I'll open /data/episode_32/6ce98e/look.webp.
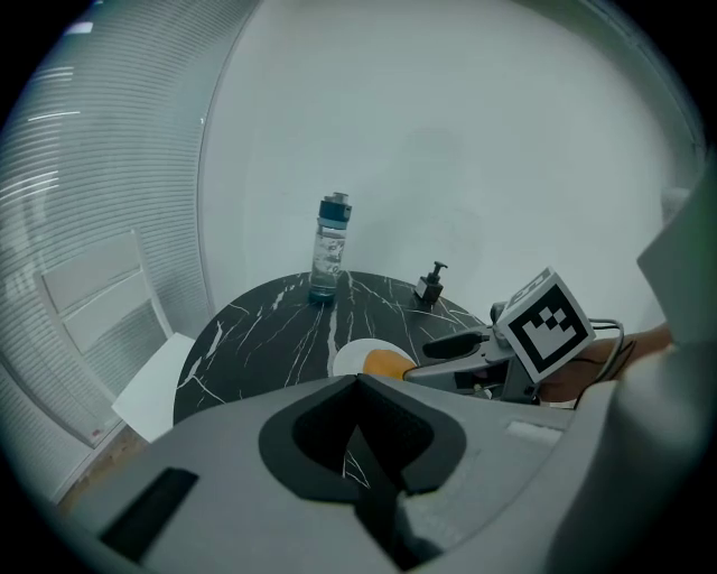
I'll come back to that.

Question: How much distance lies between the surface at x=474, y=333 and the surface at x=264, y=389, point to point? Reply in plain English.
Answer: That's roughly 0.303 m.

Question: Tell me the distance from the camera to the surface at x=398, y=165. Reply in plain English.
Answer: Roughly 0.600 m.

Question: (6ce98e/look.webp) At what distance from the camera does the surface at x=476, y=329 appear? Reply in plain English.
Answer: About 0.208 m.

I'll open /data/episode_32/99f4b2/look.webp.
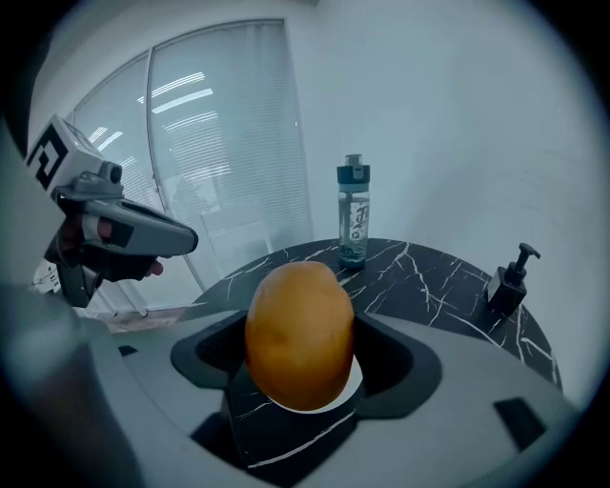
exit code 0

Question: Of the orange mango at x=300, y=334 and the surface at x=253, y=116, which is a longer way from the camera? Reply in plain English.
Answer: The surface at x=253, y=116 is more distant.

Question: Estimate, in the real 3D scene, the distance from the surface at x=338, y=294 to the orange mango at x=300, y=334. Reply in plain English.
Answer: My estimate is 0.039 m.

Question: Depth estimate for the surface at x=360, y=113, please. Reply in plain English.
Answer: Close to 0.612 m.

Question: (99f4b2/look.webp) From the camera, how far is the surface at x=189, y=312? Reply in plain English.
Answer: Close to 0.266 m.

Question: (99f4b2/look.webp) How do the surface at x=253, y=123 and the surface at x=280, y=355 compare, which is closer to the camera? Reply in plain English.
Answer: The surface at x=280, y=355 is in front.

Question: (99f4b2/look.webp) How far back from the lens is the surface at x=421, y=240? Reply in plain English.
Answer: I'd say 0.500 m.

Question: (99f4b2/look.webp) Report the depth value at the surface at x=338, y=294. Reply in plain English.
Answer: The surface at x=338, y=294 sits about 0.096 m away.

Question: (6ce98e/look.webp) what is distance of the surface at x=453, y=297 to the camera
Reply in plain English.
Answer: That's 0.737 m.

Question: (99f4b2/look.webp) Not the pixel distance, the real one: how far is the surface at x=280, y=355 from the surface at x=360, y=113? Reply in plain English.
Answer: My estimate is 1.007 m.

